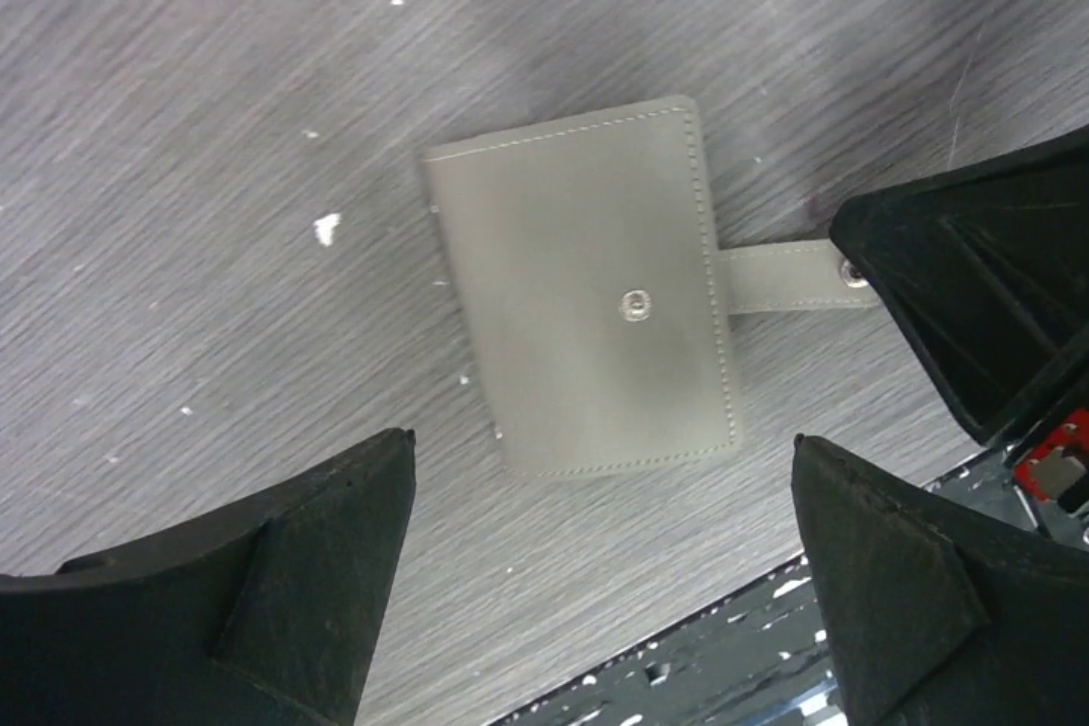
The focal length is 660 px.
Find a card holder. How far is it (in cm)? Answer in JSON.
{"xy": [593, 325], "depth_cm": 18.5}
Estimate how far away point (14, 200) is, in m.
0.19
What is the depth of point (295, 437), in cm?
22.3
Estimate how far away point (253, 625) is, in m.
0.08
